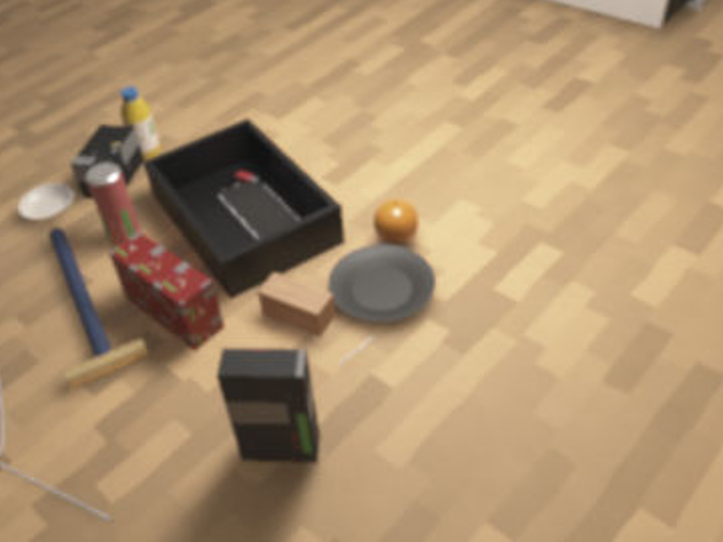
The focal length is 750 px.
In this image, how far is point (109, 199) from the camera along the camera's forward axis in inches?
43.69

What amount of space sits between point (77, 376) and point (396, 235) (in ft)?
1.612

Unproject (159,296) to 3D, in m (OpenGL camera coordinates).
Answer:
(-0.271, -0.033, -0.989)

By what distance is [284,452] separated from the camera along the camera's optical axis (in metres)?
0.882

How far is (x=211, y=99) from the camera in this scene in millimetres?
1480

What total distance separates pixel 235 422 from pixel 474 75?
919mm

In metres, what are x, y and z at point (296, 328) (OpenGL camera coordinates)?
(-0.092, -0.079, -1.045)

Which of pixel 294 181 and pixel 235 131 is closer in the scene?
pixel 294 181

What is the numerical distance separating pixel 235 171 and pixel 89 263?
0.303 m

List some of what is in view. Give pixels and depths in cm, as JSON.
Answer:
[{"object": "phone", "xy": [258, 207], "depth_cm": 121.6}, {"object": "plate", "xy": [382, 282], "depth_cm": 109.4}, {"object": "can", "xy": [113, 203], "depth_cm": 111.7}]

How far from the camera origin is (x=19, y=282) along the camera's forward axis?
1136 millimetres

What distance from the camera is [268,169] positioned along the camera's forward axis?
1281 millimetres

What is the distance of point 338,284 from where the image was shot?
1.082 m

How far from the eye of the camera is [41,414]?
95.8 centimetres

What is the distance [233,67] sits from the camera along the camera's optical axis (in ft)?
5.133

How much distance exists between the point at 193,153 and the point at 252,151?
110 mm
